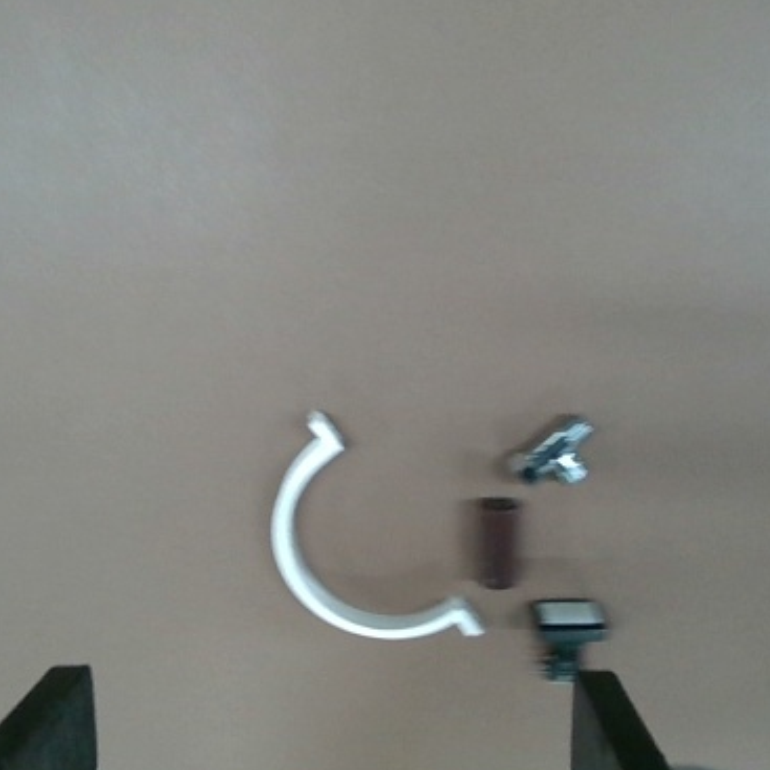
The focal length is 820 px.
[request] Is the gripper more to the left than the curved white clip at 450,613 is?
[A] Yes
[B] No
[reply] [A] Yes
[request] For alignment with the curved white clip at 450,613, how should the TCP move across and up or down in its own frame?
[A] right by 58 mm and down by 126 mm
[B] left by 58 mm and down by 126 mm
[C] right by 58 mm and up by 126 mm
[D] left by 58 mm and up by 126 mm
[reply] [A] right by 58 mm and down by 126 mm
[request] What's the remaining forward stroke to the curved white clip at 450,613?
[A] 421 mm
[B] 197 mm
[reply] [A] 421 mm
